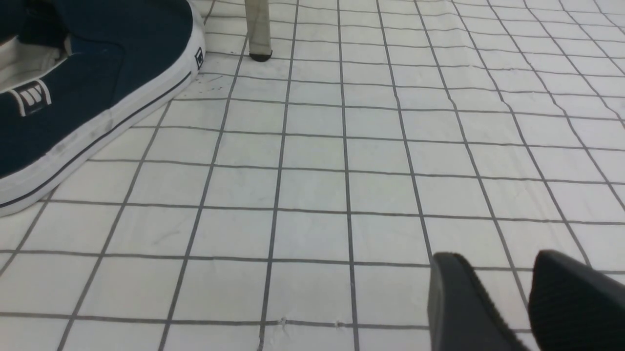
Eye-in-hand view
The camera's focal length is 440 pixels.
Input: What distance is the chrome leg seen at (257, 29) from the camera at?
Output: 17.4 in
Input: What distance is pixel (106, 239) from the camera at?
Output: 11.3 in
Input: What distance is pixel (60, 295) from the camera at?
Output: 10.1 in
